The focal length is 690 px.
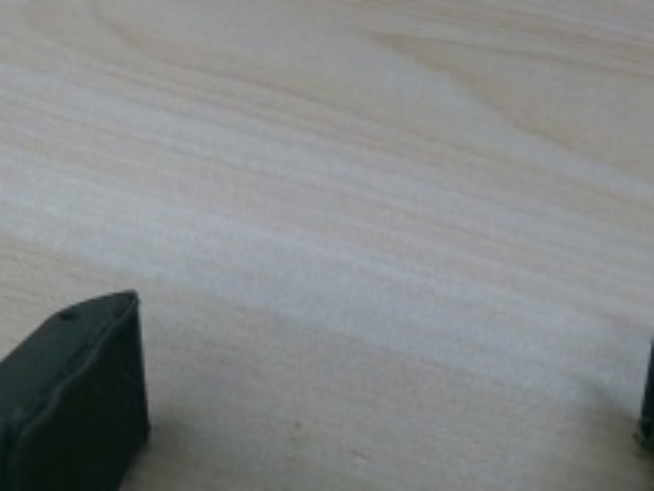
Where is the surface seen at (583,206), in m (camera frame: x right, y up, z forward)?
(0.047, 0.007, 0.126)

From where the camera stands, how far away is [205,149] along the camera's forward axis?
135 millimetres

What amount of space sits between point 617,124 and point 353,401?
0.079 meters

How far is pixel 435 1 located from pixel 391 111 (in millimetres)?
35

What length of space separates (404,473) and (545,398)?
0.085ft

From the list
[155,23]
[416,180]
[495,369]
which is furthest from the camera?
[155,23]

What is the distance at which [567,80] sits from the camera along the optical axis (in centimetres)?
14.4

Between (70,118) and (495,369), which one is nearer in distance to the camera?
(495,369)

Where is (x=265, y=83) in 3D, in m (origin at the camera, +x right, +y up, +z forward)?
(-0.013, 0.033, 0.144)

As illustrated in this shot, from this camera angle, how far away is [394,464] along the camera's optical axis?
101mm

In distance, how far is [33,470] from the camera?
0.062 metres

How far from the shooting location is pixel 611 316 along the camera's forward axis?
114 mm

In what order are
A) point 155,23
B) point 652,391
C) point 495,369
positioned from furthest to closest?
point 155,23 → point 495,369 → point 652,391

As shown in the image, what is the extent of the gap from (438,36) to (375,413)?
0.283ft

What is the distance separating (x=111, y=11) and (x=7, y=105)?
33mm

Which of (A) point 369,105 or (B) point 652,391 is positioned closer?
(B) point 652,391

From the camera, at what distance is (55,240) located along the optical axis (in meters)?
0.124

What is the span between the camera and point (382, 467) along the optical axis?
0.331 ft

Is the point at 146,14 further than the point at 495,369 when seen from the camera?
Yes

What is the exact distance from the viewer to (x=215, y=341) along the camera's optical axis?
0.113 metres

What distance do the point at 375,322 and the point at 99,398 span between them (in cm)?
5.2

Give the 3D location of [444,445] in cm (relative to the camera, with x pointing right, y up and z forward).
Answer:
(1.8, -3.1, 10.3)

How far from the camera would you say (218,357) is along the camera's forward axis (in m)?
0.111
